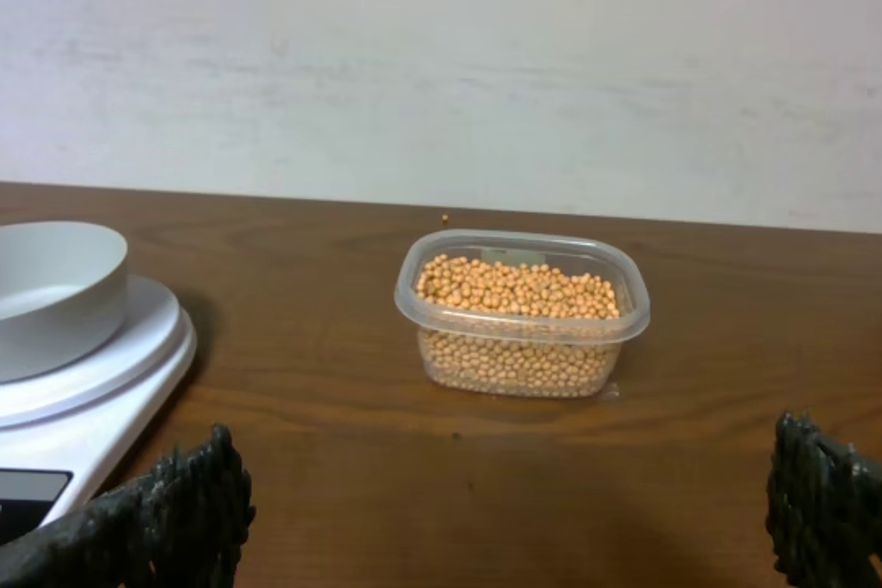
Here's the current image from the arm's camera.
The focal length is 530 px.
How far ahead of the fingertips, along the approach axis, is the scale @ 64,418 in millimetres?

Around 154 mm to go.

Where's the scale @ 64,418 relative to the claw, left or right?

Left.

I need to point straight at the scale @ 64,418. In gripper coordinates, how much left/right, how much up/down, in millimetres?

You'd move 233 mm left and 108 mm down.

